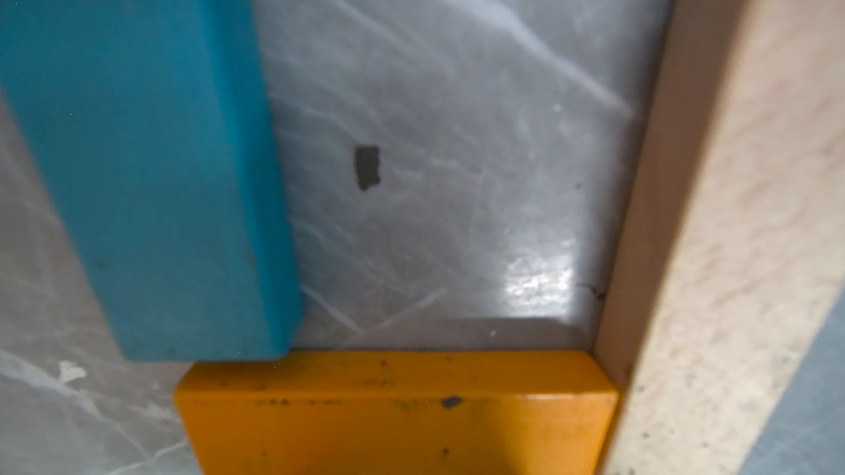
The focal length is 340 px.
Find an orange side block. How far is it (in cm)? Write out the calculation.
Pixel: (319, 420)
Edges: (183, 422), (609, 421)
Apparent size = √((609 - 183)² + (422 - 421)²) = 426 px
True size ≈ 8.6 cm
Distance from the camera = focal length · true size / apparent size = 340 · 8.6 / 426 = 6.9 cm
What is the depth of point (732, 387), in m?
0.063
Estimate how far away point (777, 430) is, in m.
0.088
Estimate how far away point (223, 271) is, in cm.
5.2
